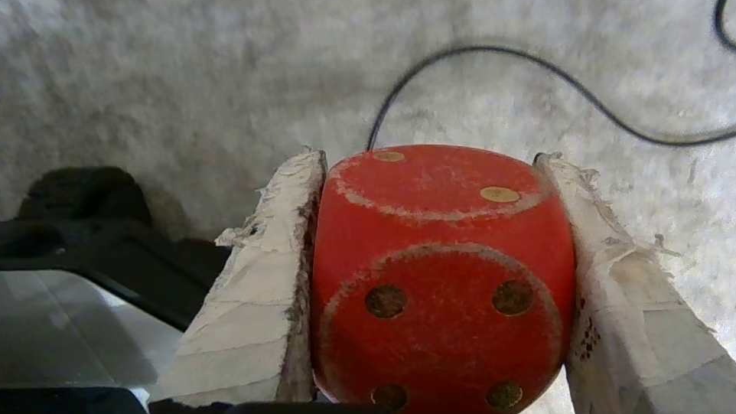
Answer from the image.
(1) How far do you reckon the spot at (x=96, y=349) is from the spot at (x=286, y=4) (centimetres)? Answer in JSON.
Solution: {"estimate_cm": 34.4}
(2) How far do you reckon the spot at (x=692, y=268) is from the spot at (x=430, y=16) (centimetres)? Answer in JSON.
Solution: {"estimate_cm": 41.7}
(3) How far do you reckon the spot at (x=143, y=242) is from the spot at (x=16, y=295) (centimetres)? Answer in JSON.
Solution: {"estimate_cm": 8.4}
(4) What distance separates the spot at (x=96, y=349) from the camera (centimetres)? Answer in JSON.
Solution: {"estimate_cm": 34.8}
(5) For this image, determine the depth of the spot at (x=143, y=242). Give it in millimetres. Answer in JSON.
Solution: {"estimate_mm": 381}
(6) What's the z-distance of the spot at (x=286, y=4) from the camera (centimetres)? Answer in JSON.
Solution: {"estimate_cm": 48.4}
